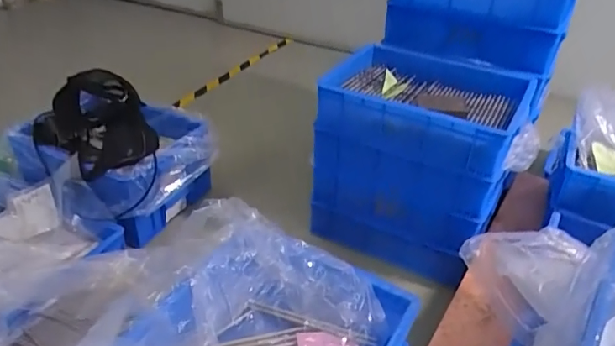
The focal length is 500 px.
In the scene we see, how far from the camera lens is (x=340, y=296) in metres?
0.706

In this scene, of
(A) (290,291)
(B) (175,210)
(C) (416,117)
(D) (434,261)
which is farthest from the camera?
(B) (175,210)

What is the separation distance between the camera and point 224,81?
1.881 metres

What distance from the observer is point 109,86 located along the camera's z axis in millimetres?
1208

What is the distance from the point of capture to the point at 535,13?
1.025 m

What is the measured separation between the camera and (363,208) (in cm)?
115.3

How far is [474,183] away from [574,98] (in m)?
0.508

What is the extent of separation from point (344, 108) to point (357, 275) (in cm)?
41.1

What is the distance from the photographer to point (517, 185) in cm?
126.8

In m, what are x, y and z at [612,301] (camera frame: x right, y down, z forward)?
(0.375, 0.157, 0.608)

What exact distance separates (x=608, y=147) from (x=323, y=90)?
59.6cm

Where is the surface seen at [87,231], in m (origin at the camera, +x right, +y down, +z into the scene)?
(-0.503, 0.134, 1.133)

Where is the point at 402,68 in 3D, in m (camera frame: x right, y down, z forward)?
(0.217, -0.241, 1.140)

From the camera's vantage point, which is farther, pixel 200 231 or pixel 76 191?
pixel 76 191

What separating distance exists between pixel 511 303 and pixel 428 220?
28.9cm

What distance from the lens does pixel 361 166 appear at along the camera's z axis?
107.3cm

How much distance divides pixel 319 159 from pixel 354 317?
47.8cm

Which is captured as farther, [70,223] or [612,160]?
[70,223]

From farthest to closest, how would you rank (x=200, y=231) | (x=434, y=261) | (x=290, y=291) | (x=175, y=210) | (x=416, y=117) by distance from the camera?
1. (x=175, y=210)
2. (x=434, y=261)
3. (x=416, y=117)
4. (x=200, y=231)
5. (x=290, y=291)

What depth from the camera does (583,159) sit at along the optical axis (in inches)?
39.84

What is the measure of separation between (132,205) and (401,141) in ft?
1.999

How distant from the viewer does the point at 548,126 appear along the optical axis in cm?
129.3

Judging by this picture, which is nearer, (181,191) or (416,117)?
(416,117)
